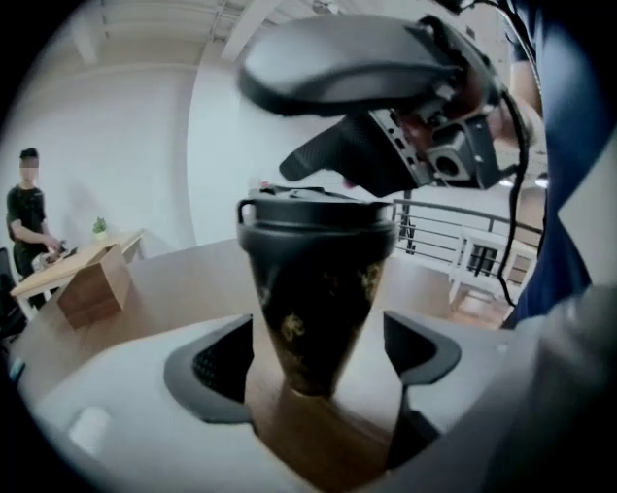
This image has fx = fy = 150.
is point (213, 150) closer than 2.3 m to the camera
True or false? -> true
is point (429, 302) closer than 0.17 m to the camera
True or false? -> false
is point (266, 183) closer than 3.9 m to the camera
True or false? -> true
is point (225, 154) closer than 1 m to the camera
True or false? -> false
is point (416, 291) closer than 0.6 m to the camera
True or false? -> true
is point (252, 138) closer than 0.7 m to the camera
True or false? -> false
